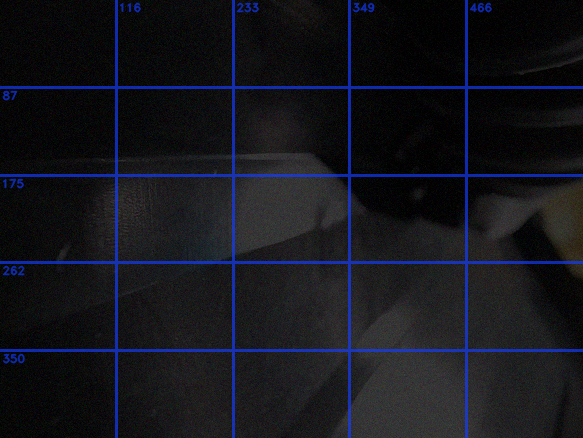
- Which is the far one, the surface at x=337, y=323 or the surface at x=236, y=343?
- The surface at x=337, y=323 is farther.
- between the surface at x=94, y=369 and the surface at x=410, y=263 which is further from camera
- The surface at x=410, y=263 is deeper.
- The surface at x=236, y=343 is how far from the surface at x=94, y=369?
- 3.3cm or so.
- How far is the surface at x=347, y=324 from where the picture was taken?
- I'd estimate 11.0cm.
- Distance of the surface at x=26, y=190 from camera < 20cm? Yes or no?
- yes
